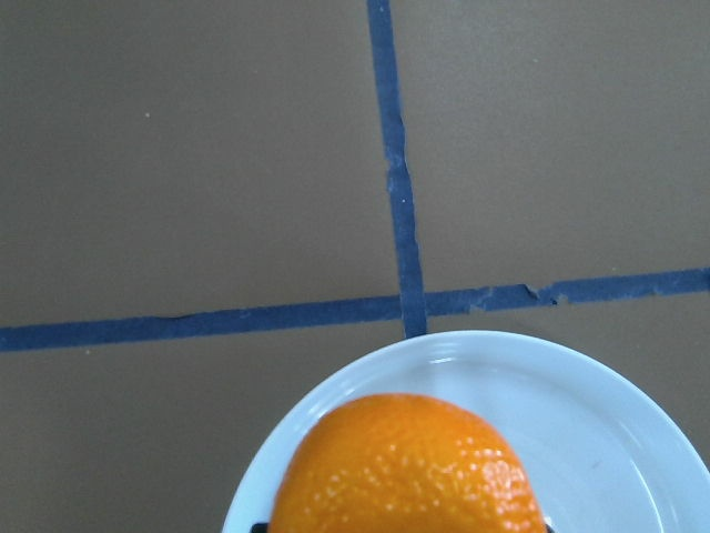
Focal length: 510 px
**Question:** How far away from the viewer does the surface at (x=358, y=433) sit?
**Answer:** Roughly 0.161 m.

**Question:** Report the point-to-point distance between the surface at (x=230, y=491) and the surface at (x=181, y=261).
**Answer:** It comes to 0.094 m.

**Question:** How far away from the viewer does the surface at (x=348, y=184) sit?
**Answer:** Maybe 0.216 m.

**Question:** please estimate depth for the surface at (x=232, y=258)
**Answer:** Approximately 0.212 m.

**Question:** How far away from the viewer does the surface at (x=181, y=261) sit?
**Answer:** Roughly 0.212 m from the viewpoint.

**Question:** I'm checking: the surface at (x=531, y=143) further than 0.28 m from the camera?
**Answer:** no

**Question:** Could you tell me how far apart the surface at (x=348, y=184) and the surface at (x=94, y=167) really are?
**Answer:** That's roughly 0.107 m.

